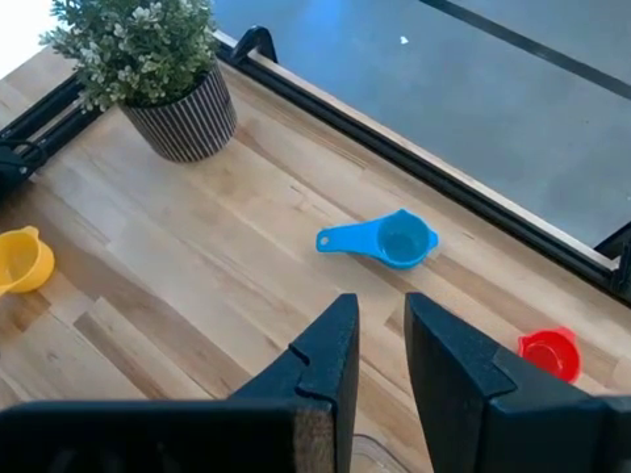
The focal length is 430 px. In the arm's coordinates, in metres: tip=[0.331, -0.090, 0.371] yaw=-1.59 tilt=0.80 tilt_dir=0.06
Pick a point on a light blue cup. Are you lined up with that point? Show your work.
Light blue cup: pixel (391, 242)
Spot straight below the gripper: (382, 406)
Offset right in the image ≈ 0.017 m
Offset up in the image ≈ 0.181 m
Image right, in the arm's axes = (cos(yaw), sin(yaw)) = (cos(-1.59), sin(-1.59)) = (-0.019, -1.000)
Image up, in the arm's axes = (-sin(yaw), cos(yaw)) = (1.000, -0.019)
Move = offset right · image right + offset up · image up = 0.017 · (-0.019, -1.000) + 0.181 · (1.000, -0.019) = (0.181, -0.020) m
New position = tip + move = (0.331, -0.090) + (0.181, -0.020) = (0.512, -0.110) m
Length of the move = √(0.181² + (-0.020)²) = 0.182 m
Lined up (within 0.02 m)? 0.182 ≥ 0.02, so no
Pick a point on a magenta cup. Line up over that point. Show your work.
Magenta cup: pixel (551, 354)
Spot straight below the gripper: (382, 406)
Offset right in the image ≈ 0.182 m
Offset up in the image ≈ 0.052 m
Image right, in the arm's axes = (cos(yaw), sin(yaw)) = (cos(-1.59), sin(-1.59)) = (-0.019, -1.000)
Image up, in the arm's axes = (-sin(yaw), cos(yaw)) = (1.000, -0.019)
Move = offset right · image right + offset up · image up = 0.182 · (-0.019, -1.000) + 0.052 · (1.000, -0.019) = (0.049, -0.183) m
New position = tip + move = (0.331, -0.090) + (0.049, -0.183) = (0.380, -0.273) m
Length of the move = √(0.049² + (-0.183)²) = 0.189 m
Already lined up (within 0.02 m)? 0.189 ≥ 0.02, so no
